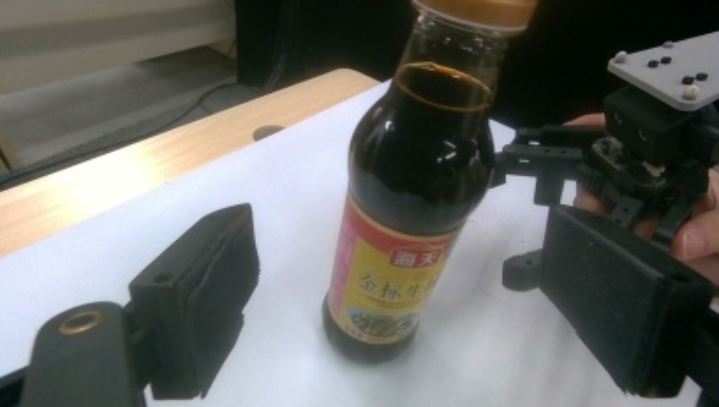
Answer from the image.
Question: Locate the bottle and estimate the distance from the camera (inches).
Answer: (x=411, y=194), 6.1 inches

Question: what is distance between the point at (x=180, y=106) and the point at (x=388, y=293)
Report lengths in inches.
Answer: 67.9 inches.

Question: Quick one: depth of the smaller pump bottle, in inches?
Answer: I don't see the smaller pump bottle anywhere in the frame.

